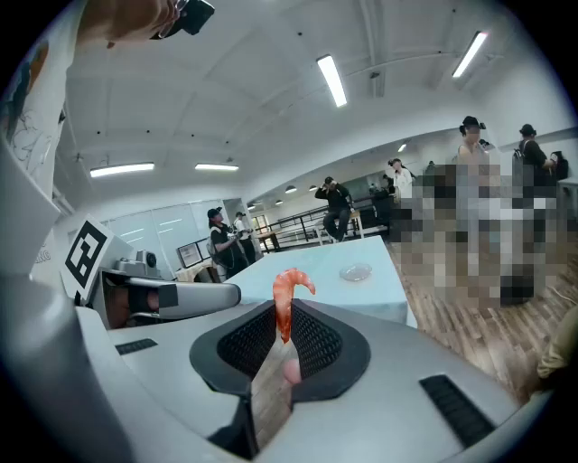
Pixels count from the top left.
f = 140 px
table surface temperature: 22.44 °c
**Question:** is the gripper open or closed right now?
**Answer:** it's partly closed, with the tips of its jaws together around something.

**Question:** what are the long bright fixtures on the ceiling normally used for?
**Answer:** they're used to light up the room.

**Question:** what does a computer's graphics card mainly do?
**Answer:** it mainly renders images and video so they can be shown on a screen.

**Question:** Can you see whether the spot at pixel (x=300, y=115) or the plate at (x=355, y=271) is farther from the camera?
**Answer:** spot at pixel (x=300, y=115)

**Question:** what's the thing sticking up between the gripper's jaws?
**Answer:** an orange shrimp

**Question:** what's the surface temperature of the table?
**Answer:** the table's surface temperature is 22.44 °c.

